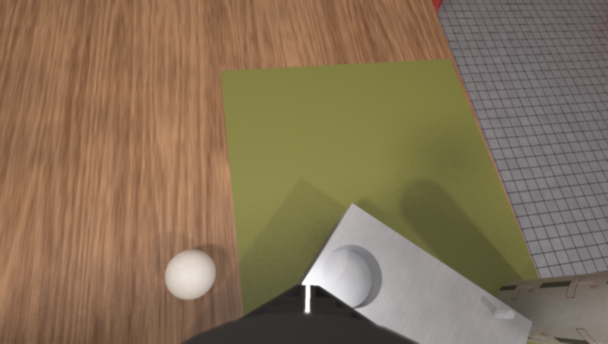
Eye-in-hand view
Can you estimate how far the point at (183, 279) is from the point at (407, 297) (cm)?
17

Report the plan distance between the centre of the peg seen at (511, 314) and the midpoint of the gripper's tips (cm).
17

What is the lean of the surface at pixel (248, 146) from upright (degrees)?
90

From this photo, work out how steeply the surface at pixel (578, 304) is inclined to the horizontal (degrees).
90

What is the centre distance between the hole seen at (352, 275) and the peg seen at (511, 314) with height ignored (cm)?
12

